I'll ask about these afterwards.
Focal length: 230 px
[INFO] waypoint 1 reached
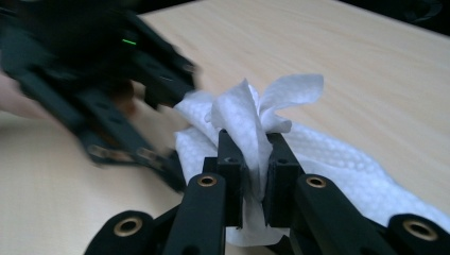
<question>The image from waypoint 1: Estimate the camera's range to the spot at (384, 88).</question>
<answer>25.7 centimetres</answer>
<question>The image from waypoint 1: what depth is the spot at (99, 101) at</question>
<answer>12.2 centimetres</answer>
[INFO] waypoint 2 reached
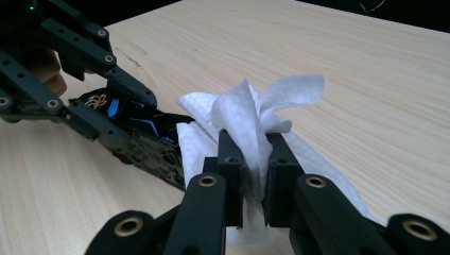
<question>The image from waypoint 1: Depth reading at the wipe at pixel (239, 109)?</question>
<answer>9.0 centimetres</answer>
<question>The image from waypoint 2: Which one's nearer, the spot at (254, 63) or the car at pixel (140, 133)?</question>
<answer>the car at pixel (140, 133)</answer>
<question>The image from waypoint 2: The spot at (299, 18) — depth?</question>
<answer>39.7 centimetres</answer>
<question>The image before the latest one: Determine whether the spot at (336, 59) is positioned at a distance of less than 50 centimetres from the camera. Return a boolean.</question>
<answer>true</answer>
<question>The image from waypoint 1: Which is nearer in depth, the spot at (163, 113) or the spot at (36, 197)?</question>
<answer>the spot at (36, 197)</answer>
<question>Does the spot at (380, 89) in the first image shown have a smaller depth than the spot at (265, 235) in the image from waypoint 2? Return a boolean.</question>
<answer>false</answer>
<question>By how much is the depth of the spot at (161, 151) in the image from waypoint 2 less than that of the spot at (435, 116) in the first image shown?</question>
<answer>7.5 centimetres</answer>
